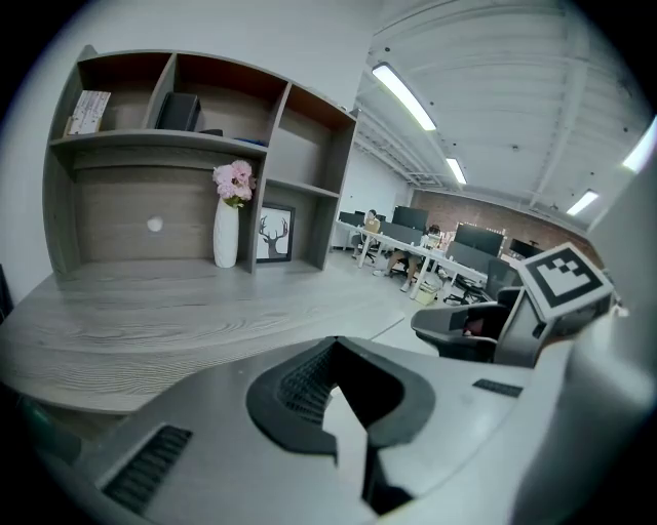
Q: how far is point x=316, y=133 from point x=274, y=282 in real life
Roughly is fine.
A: 0.6 metres
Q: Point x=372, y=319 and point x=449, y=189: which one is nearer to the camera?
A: point x=372, y=319
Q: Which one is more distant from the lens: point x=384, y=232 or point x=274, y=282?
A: point x=384, y=232
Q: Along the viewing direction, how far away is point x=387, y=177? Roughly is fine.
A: 4.1 metres
